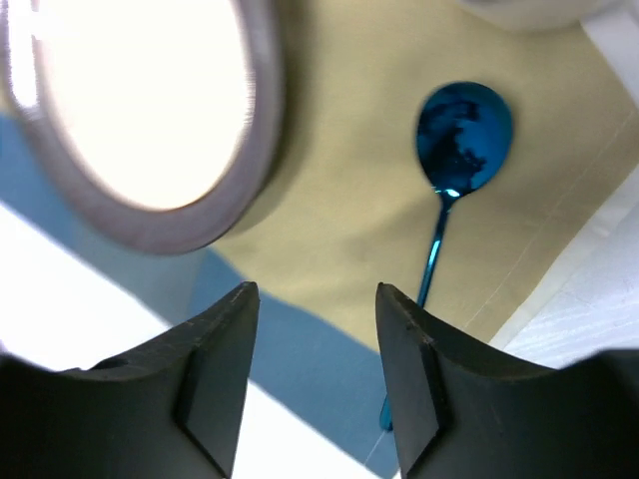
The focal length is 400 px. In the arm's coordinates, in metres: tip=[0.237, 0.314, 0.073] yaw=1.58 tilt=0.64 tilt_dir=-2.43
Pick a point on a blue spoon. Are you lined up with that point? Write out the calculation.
Blue spoon: pixel (459, 150)
Spot straight below the gripper: (374, 233)
Error right in the picture ~ 0.038 m
Error up in the picture ~ 0.047 m
Picture right, in the arm's axes = (cos(yaw), sin(yaw)) = (cos(1.58), sin(1.58)) = (-0.009, 1.000)
Picture up, in the arm's axes = (-sin(yaw), cos(yaw)) = (-1.000, -0.009)
Move = error right * picture right + error up * picture up = 0.038 * (-0.009, 1.000) + 0.047 * (-1.000, -0.009) = (-0.047, 0.038) m
New position = tip + move = (0.237, 0.314) + (-0.047, 0.038) = (0.190, 0.352) m
Length of the move = sqrt((-0.047)**2 + 0.038**2) = 0.060 m
Lined up (within 0.02 m)? 0.060 >= 0.02, so no
